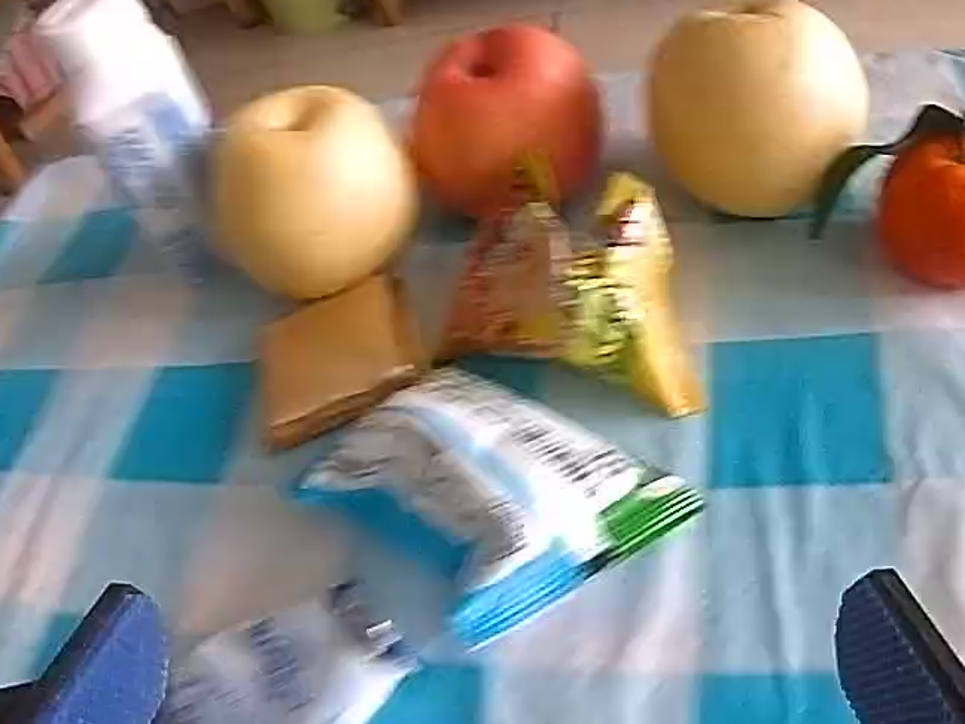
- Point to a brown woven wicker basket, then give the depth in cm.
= not visible
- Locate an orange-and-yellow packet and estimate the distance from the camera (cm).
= <571, 292>, 27.1 centimetres
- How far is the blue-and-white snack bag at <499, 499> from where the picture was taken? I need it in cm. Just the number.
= 23.5
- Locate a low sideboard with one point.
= not in view
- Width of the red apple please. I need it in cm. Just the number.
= 7.4
